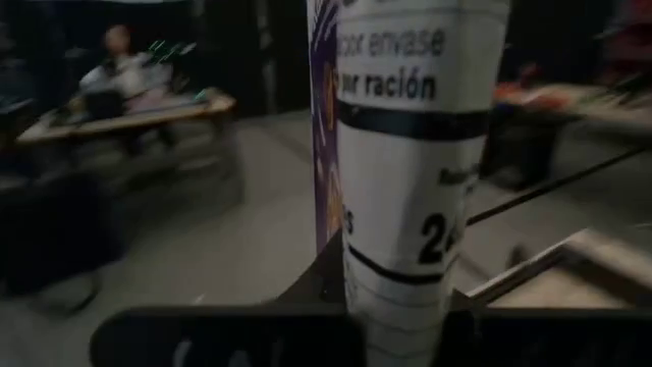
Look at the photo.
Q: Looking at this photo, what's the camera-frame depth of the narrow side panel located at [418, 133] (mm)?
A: Approx. 53mm
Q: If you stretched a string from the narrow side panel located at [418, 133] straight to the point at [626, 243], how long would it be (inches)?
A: Approx. 113.4in
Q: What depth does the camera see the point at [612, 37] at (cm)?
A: Approx. 354.4cm
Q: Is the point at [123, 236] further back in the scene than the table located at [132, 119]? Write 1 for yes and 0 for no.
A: 1
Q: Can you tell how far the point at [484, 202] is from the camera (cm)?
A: Approx. 271.9cm
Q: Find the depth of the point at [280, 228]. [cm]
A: Approx. 244.9cm
